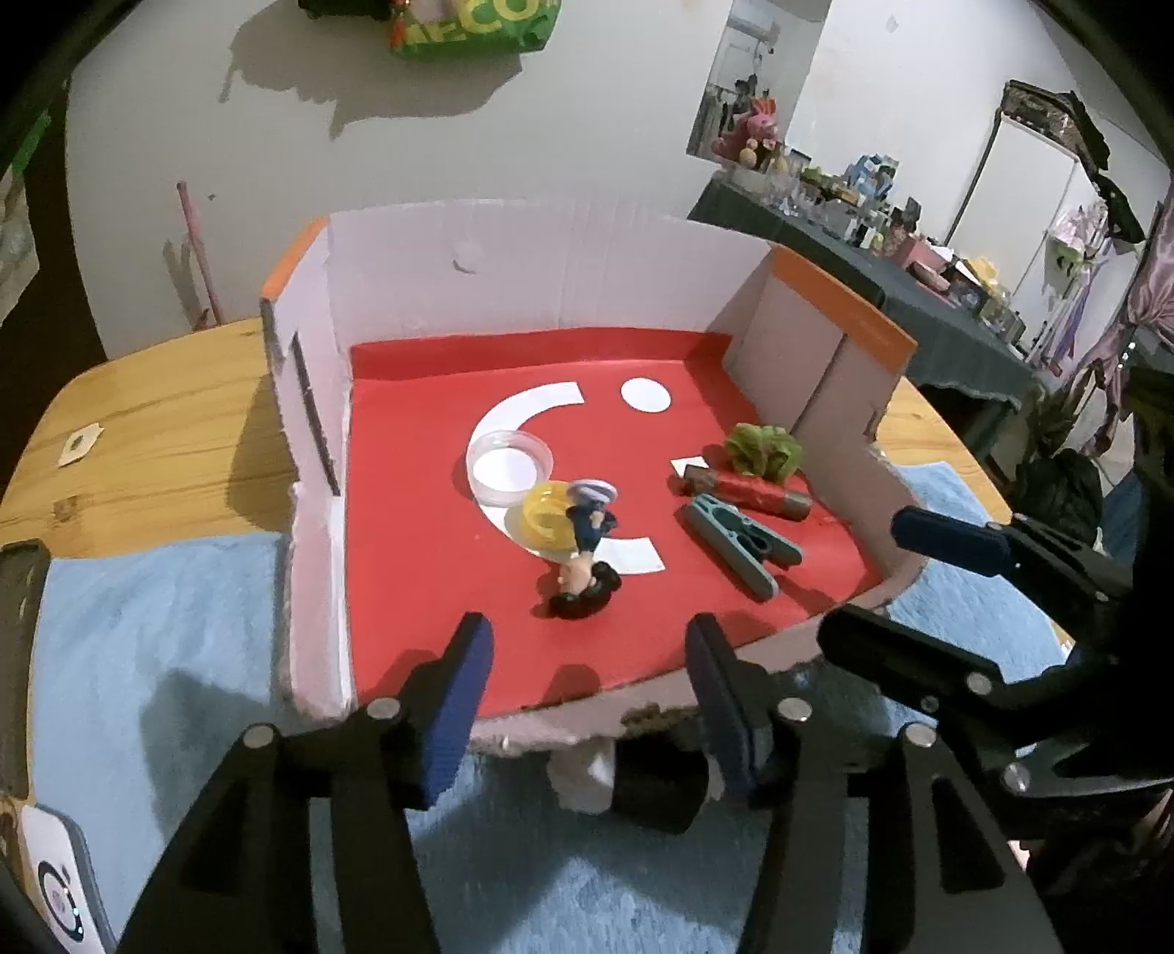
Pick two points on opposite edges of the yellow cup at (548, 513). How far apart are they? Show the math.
True span ≈ 3.1 cm
Edge pixels: (548, 481), (548, 550)
Apparent span = 550 - 481 = 69 px
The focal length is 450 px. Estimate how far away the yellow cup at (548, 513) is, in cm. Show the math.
Depth = focal length * true span / apparent span = 450 * 3.1 / 69 = 20.2 cm
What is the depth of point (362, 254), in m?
0.18
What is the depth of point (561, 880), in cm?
11.5
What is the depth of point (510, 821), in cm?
12.6
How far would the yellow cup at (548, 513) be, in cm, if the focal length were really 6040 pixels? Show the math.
Depth = focal length * true span / apparent span = 6040 * 3.1 / 69 = 271.4 cm
